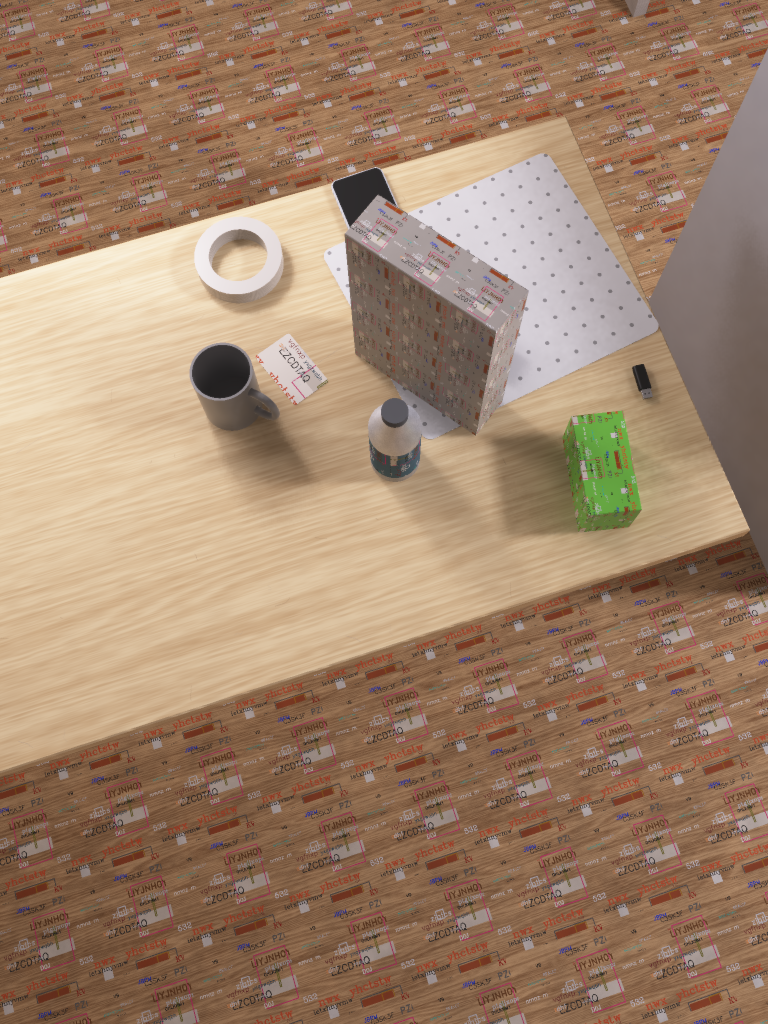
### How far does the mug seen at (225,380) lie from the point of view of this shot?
1.32 metres or so.

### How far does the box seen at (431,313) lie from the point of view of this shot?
1.09 metres or so.

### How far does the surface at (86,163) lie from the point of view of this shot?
2.27 metres or so.

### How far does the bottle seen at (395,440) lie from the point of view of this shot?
1.17 metres or so.

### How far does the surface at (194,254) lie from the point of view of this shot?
1.35 metres or so.

